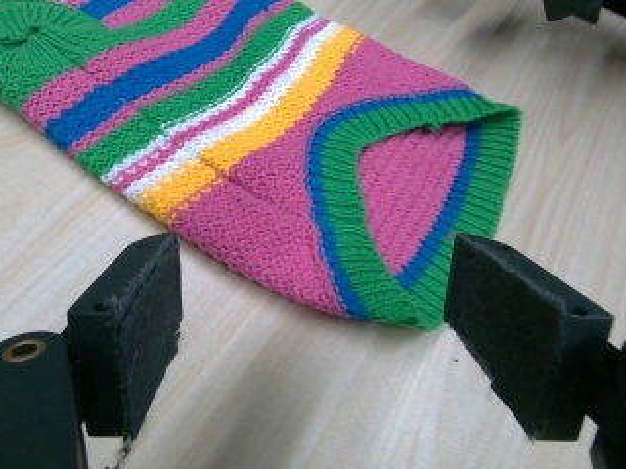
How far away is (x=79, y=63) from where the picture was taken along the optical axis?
0.17m

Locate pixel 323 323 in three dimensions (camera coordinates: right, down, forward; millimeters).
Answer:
(4, 32, 152)

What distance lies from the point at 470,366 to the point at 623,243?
11.4 cm

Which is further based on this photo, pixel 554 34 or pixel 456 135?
pixel 554 34

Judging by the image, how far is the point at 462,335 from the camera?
0.10m

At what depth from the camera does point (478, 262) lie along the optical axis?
0.09m

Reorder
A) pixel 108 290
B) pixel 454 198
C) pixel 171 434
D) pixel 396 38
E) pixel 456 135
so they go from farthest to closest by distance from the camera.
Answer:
pixel 396 38
pixel 456 135
pixel 454 198
pixel 171 434
pixel 108 290

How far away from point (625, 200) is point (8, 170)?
286 millimetres

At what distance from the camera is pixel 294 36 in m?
0.22

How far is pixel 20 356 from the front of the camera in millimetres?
61

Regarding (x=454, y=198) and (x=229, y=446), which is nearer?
(x=229, y=446)

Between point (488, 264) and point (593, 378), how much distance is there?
2.6cm

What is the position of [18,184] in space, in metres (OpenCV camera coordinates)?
(-0.109, -0.019, 0.148)

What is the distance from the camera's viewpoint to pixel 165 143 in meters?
0.17

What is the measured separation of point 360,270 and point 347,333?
0.89 inches

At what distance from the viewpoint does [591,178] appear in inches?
9.22

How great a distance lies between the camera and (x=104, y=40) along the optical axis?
0.18 meters

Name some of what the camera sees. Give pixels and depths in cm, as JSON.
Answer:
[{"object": "knitted hem", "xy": [411, 213], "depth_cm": 18.4}]
